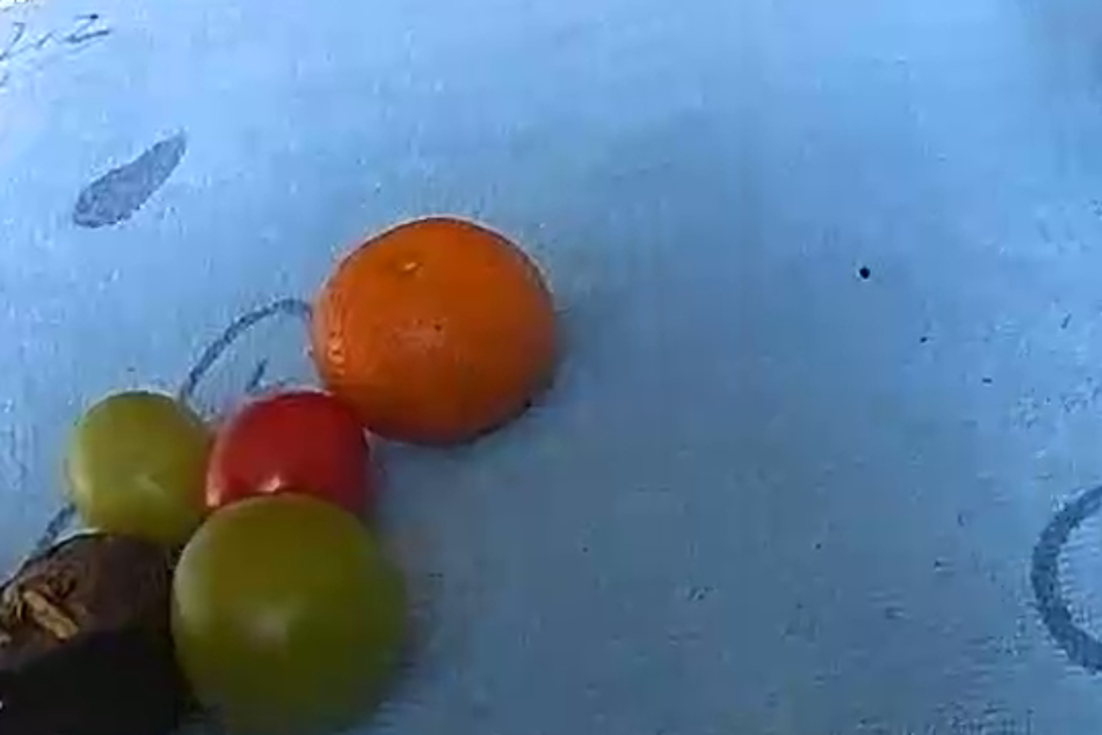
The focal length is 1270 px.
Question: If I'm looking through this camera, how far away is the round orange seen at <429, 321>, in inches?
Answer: 7.6 inches

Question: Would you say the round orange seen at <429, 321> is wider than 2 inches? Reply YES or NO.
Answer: NO

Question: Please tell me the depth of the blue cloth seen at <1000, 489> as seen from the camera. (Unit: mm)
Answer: 171 millimetres

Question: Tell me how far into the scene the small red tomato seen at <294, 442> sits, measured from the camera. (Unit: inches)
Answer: 7.5 inches

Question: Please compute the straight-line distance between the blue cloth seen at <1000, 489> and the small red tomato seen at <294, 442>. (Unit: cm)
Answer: 10.5 centimetres

